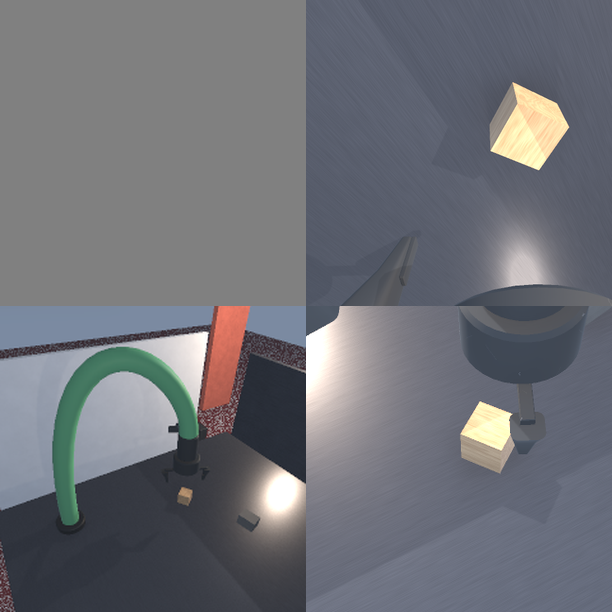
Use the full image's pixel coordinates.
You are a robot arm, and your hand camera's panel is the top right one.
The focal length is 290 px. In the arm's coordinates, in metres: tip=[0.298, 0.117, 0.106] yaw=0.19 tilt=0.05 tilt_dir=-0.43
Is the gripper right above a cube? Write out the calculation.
Cube: pixel (526, 127)
Spot straight below the gripper: (507, 134)
Error right in the image ≈ 0.012 m
Error up in the image ≈ 0.028 m
Image right, in the arm's axes = (cos(yaw), sin(yaw)) = (cos(0.19), sin(0.19)) = (0.982, 0.189)
Image up, in the arm's axes = (-sin(yaw), cos(yaw)) = (-0.189, 0.982)
Move = error right × image right + error up × image up = 0.012 × (0.982, 0.189) + 0.028 × (-0.189, 0.982) = (0.006, 0.030) m
Goal = tip + move = (0.298, 0.117) + (0.006, 0.030) = (0.304, 0.147) m
Length of the move = √(0.006² + 0.030²) = 0.031 m
Lined up (within 0.02 m)? 0.031 ≥ 0.02, so no
